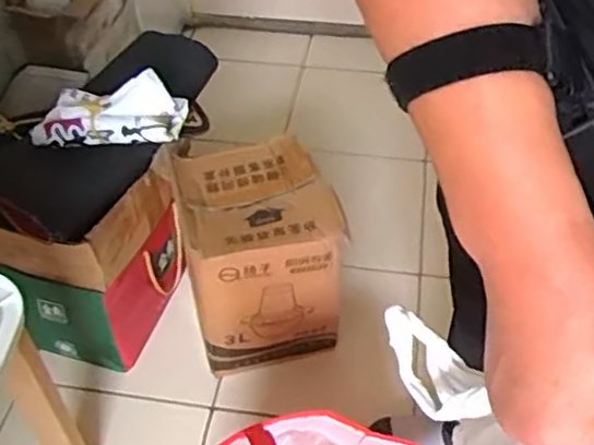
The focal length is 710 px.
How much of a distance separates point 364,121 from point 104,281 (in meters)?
0.831

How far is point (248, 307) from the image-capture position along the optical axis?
3.255 feet

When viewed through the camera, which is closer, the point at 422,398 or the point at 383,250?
the point at 422,398

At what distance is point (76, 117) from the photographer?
0.971m

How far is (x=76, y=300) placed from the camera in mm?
1035

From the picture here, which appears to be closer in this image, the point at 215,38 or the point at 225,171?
the point at 225,171

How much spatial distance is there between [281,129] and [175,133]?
0.670m

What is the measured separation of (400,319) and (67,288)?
0.697 meters

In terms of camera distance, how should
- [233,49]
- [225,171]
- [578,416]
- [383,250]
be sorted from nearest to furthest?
[578,416] < [225,171] < [383,250] < [233,49]

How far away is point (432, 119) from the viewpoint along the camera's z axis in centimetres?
32.8

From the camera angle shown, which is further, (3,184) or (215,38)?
(215,38)

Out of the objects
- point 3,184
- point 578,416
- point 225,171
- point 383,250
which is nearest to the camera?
point 578,416

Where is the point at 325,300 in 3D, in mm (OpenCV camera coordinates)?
(42, 112, 1019)

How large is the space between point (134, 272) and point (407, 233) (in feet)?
1.890

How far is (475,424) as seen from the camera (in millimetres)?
432

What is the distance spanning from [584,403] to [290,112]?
1393mm

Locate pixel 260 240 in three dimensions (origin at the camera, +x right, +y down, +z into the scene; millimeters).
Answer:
(-48, 24, 926)

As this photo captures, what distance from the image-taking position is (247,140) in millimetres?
1602

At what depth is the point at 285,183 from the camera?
1012 millimetres

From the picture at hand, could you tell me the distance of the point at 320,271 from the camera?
960 millimetres

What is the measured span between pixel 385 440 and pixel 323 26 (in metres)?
1.322

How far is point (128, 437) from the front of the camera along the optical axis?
106.3 cm

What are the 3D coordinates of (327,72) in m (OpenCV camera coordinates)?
(0.075, -0.374, 1.748)
